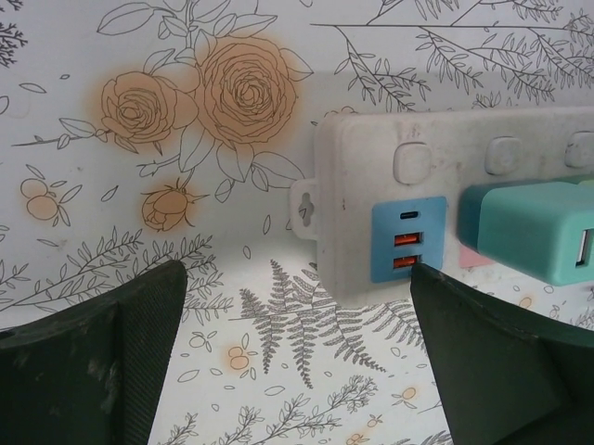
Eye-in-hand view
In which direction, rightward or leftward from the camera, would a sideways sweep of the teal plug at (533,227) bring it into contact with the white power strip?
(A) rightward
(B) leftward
B
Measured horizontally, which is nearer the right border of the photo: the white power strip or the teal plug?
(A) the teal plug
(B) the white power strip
A
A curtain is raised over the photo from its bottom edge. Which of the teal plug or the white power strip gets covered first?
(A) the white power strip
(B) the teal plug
B
